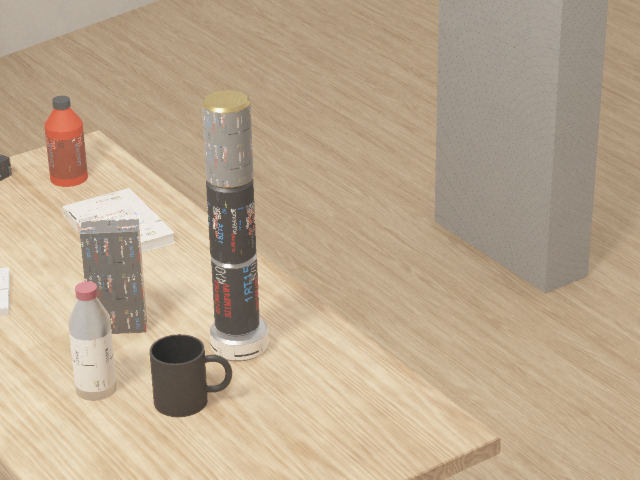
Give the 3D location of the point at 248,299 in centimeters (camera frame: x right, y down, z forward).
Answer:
(-10.2, 8.5, 241.7)

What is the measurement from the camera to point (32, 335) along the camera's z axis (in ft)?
8.270

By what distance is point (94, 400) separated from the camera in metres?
2.373

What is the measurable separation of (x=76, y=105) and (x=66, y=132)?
2234 mm

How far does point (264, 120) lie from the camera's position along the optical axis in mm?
4966

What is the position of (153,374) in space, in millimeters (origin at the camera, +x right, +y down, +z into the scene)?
(-229, 185, 2322)

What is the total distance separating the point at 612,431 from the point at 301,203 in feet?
4.052

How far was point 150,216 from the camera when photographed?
2788mm

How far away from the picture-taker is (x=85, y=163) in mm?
2930

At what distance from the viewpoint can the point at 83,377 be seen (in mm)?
2356

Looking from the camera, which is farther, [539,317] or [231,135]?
[539,317]

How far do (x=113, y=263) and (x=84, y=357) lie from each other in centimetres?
17.8

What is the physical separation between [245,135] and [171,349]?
0.323m

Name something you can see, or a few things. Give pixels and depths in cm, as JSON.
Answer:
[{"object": "can", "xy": [235, 297], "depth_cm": 240.8}]

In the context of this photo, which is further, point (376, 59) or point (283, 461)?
point (376, 59)

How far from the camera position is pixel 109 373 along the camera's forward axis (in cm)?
236.5

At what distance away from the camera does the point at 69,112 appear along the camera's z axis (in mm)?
2878

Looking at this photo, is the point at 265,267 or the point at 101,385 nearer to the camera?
the point at 101,385
